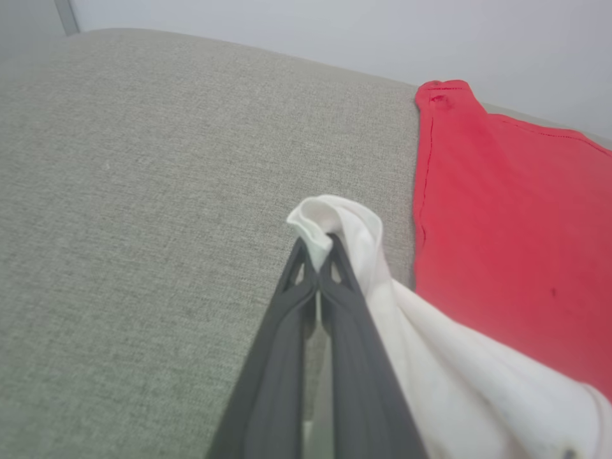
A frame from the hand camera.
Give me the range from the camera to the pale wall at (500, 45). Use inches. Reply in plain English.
The pale wall at (500, 45) lies at roughly 17.0in from the camera.

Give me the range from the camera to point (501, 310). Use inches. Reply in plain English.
Point (501, 310) lies at roughly 6.0in from the camera.

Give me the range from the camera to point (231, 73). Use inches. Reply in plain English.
Point (231, 73) lies at roughly 11.3in from the camera.

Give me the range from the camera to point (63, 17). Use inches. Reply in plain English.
Point (63, 17) lies at roughly 21.1in from the camera.

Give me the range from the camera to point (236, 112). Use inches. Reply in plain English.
Point (236, 112) lies at roughly 9.4in from the camera.

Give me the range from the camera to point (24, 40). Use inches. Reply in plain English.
Point (24, 40) lies at roughly 19.3in from the camera.

